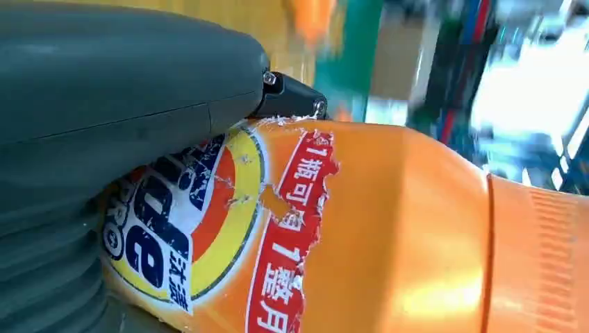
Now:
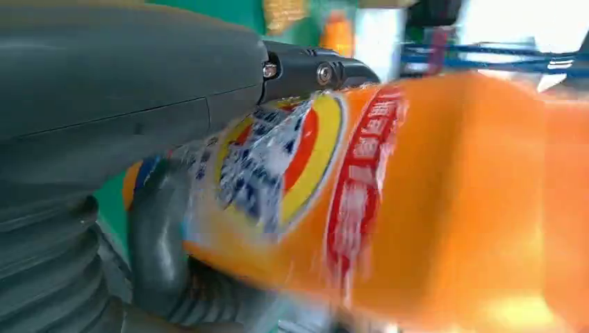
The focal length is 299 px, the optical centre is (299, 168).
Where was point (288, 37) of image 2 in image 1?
hidden
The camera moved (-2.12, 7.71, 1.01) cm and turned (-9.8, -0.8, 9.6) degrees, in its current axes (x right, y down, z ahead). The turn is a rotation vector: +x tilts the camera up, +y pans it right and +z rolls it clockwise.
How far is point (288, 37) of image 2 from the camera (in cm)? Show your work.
In image 1: hidden, so can't triangulate
Depth ≈ 51.0 cm
